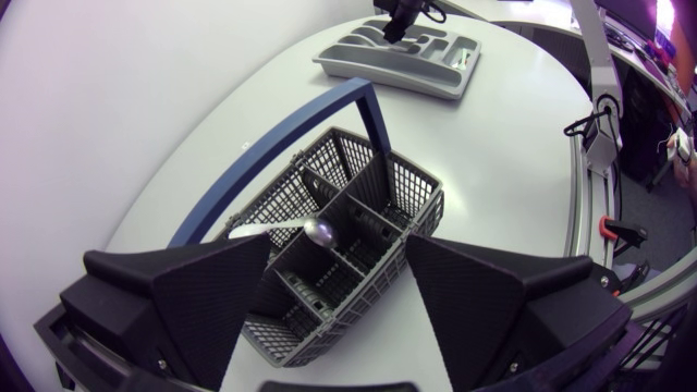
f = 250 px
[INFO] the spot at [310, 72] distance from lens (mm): 629
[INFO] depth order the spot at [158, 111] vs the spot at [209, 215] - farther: spot at [158, 111]
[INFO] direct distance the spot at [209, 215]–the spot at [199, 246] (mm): 69
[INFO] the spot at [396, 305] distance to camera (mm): 262
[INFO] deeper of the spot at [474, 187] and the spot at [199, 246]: spot at [474, 187]
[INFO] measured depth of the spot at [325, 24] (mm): 916
